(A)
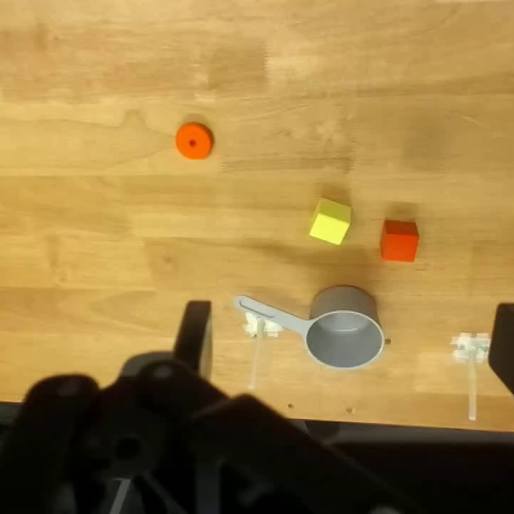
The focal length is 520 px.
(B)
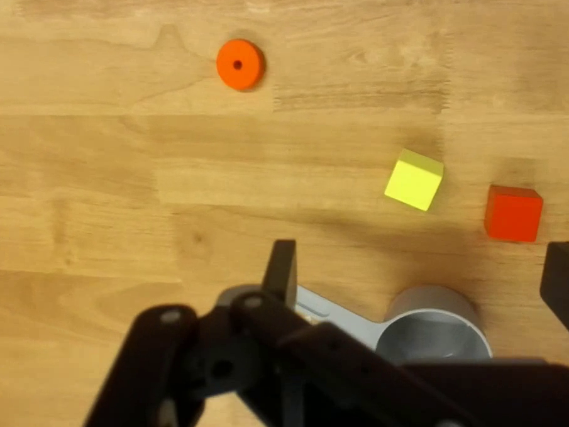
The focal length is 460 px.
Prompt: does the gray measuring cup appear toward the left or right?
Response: Right

